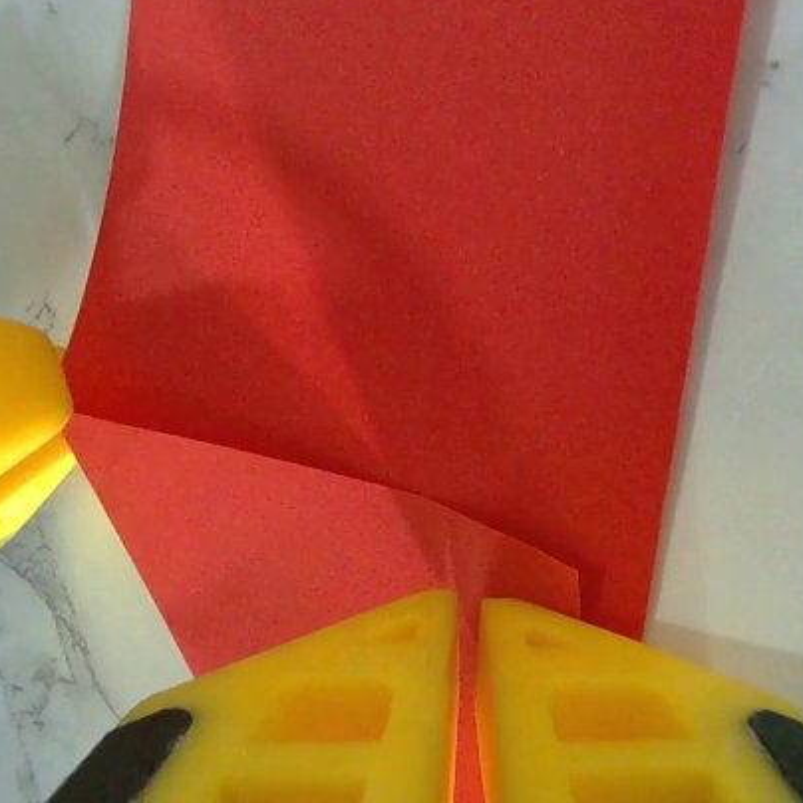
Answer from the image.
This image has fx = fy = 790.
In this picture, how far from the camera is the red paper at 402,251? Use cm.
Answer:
9.6 centimeters
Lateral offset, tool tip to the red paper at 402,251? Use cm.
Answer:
Left 0.9 centimeters
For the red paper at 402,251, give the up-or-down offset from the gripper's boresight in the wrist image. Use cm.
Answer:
Up 4.1 centimeters
